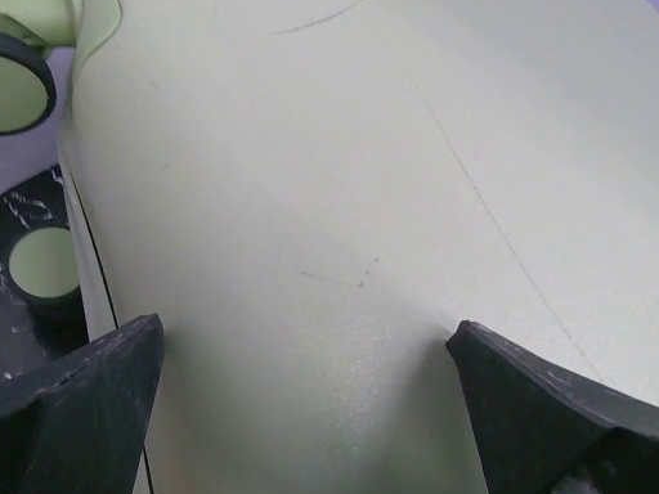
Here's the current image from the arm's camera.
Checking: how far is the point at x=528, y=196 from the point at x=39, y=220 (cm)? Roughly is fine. 34
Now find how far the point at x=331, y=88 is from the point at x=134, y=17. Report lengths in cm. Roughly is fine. 8
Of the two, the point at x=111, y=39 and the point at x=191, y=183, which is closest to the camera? point at x=191, y=183
